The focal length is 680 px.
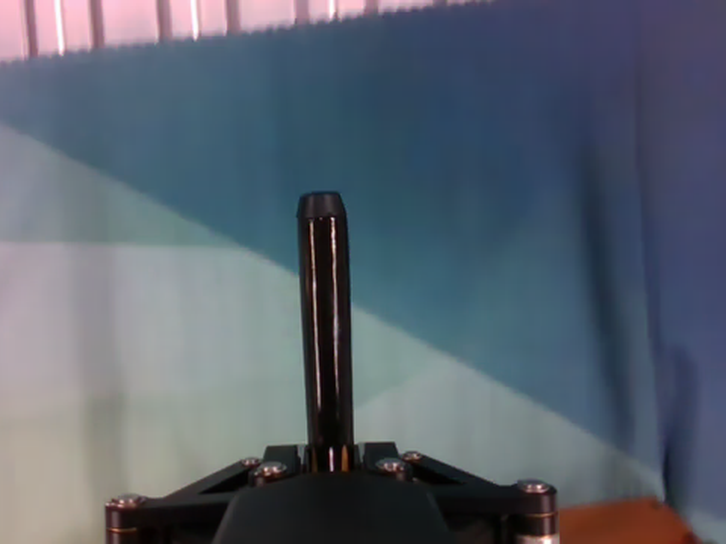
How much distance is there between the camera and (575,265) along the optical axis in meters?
0.402

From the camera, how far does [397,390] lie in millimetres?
406

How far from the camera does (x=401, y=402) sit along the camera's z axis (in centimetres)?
40.6

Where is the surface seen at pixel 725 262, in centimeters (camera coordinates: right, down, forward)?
(20.7, -0.6, 40.2)

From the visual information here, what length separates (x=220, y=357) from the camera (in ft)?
1.322

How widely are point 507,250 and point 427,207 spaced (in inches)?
2.07

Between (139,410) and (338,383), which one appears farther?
(139,410)

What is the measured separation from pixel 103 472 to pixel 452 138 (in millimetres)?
287

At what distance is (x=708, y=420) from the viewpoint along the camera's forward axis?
0.409 metres

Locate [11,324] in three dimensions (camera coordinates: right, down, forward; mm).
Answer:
(-209, 31, 399)

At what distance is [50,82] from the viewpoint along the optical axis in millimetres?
390

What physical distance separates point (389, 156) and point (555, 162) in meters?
0.095

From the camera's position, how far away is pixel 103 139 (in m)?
0.393

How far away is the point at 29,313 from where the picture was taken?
399 millimetres

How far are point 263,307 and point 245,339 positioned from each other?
2.2cm

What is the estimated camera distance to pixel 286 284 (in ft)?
1.314

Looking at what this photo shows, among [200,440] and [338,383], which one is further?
[200,440]

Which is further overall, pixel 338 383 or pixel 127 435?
pixel 127 435

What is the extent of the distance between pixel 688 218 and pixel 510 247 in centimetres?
10.2

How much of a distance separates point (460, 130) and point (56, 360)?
273mm

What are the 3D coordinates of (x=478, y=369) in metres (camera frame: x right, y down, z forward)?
(0.068, 0.058, 0.405)
